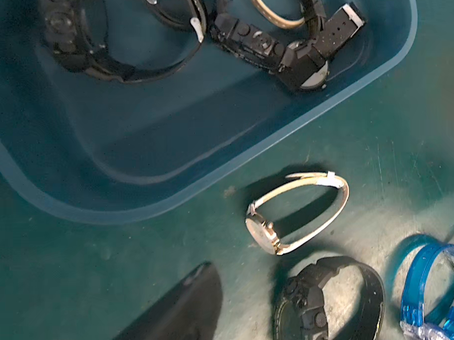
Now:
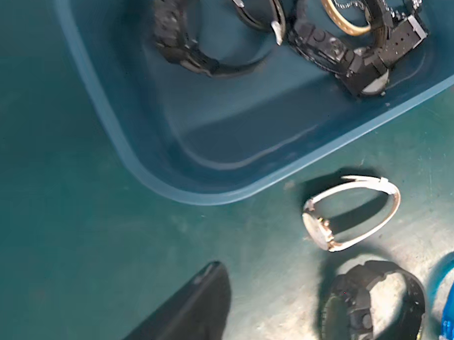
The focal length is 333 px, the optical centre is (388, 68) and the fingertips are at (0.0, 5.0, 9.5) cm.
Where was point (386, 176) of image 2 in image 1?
[333, 170]
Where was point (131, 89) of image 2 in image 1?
[24, 106]
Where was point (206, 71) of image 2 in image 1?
[118, 78]
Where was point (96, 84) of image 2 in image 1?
out of view
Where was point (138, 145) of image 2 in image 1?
[36, 169]
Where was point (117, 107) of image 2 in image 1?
out of view
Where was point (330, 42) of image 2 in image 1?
[255, 36]
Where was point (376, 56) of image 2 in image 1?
[311, 48]
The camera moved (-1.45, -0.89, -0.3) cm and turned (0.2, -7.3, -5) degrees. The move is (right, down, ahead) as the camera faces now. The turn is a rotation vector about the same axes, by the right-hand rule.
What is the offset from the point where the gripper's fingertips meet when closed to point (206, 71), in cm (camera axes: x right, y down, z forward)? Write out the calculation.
In image 1: (118, 78)
Lens distortion: small
Without the rotation = (118, 78) rotated by (-0.2, 7.3, 5) degrees = (182, 58)
Disparity in x = 182 − 206 = -24 px
Pixels from centre = 182 − 388 = -206 px
Depth = (focal length × move right − pixels from centre × move ahead) / disparity = (333 × (-1.45) − (-206) × (-0.3)) / (-24) = (-482.85 − 61.8) / (-24) = -544.65 / (-24) = 22.7 cm
Right of the camera = (x − centre x) × depth / focal length = (206 − 388) × 22.7 / 333 = -12.4 cm
Down from the camera = (y − centre y) × depth / focal length = (71 − 68) × 22.7 / 333 = 0.2 cm
Offset = (right, down, depth) − fingertips = (-12.4, 0.2, 22.7) − (0.0, 5.0, 9.5) = (-12.4, -4.8, 13.2) cm
Would closing now pinch that exact spot? no
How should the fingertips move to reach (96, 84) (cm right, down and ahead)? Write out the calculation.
In image 1: out of view, so can't triangulate
Depth by eye ≈ 15.9 cm
Right of the camera = (x − centre x) × depth / focal length = (96 − 388) × 15.9 / 333 = -13.9 cm
Down from the camera = (y − centre y) × depth / focal length = (84 − 68) × 15.9 / 333 = 0.8 cm
Offset = (right, down, depth) − fingertips = (-13.9, 0.8, 15.9) − (0.0, 5.0, 9.5) = (-13.9, -4.2, 6.4) cm
Would closing now pinch that exact spot? no
